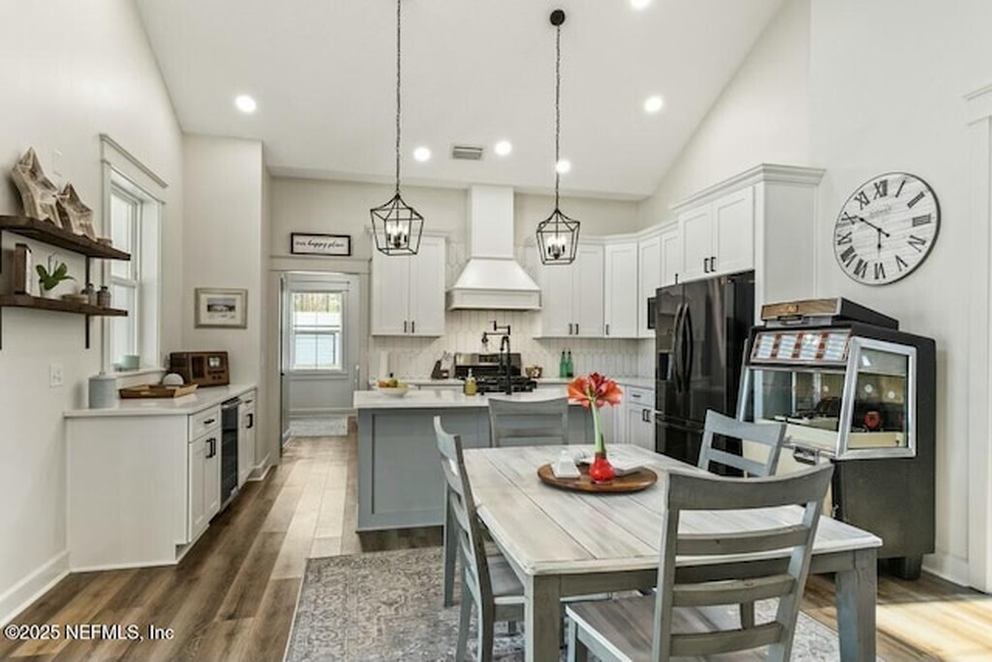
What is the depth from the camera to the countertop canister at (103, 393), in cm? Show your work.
Edges: (103, 372), (103, 408)
Physical size across the line of sight: about 21.7 cm
Size in the image = 408 - 372 = 36 px
Focal length: about 580 px
Depth = focal length * physical size / size in the image = 580 * 21.7 / 36 = 349.6 cm
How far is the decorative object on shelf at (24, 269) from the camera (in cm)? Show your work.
Edges: (22, 243), (23, 294)
Physical size across the line of sight: about 24.7 cm
Size in the image = sqrt((23 - 22)^2 + (294 - 243)^2) = 51 px
Depth = focal length * physical size / size in the image = 580 * 24.7 / 51 = 280.9 cm
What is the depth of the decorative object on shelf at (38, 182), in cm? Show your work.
Edges: (29, 147), (58, 226)
Physical size across the line of sight: about 42.1 cm
Size in the image = sqrt((58 - 29)^2 + (226 - 147)^2) = 84 px
Depth = focal length * physical size / size in the image = 580 * 42.1 / 84 = 290.7 cm
